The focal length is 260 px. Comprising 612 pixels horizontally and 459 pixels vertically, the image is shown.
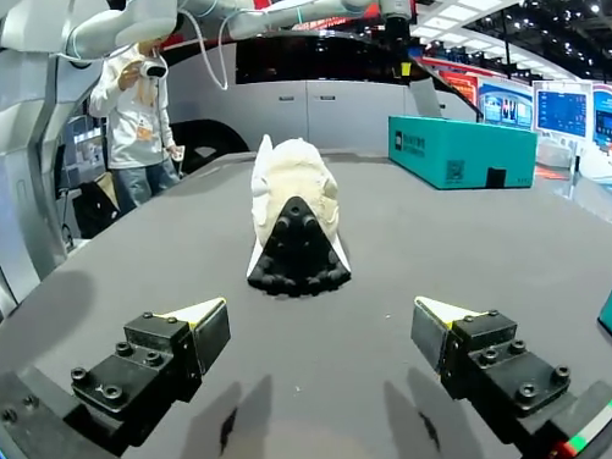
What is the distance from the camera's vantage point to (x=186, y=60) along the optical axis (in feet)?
7.27

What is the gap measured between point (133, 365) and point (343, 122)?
270.5 centimetres

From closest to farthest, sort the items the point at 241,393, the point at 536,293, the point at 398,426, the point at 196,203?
the point at 398,426 → the point at 241,393 → the point at 536,293 → the point at 196,203

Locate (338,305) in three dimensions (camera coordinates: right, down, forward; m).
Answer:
(0.026, 0.062, 0.201)

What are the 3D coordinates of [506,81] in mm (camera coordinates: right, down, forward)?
(4795, -3490, 4049)

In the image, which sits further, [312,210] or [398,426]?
[312,210]

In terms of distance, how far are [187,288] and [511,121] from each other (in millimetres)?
7071

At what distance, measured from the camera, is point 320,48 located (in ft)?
7.13

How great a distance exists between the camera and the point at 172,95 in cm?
236.6

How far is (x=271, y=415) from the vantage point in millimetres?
116

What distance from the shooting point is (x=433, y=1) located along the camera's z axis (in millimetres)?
3490

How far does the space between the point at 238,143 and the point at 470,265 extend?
8.693 ft

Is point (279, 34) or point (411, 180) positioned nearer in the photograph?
point (411, 180)

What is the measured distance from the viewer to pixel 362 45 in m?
2.14

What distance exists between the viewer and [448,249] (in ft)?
0.86

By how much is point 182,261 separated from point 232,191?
277 mm

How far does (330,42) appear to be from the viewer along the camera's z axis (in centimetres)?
213.7
